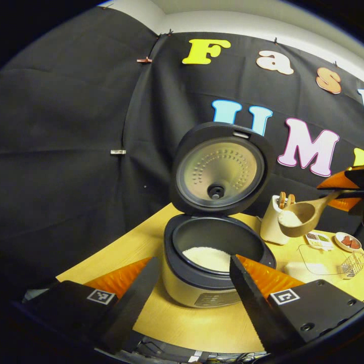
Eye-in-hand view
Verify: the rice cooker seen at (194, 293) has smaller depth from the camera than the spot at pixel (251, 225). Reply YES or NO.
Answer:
YES.
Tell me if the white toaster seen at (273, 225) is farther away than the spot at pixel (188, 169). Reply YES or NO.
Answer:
YES.
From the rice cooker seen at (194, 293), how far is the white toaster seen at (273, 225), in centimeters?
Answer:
Looks like 46.4cm.
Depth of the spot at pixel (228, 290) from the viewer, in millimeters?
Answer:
Somewhere near 186mm.
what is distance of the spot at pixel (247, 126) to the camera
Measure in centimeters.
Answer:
Somewhere near 76.5cm.
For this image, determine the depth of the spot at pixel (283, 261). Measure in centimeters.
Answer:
Roughly 41.6cm from the viewpoint.
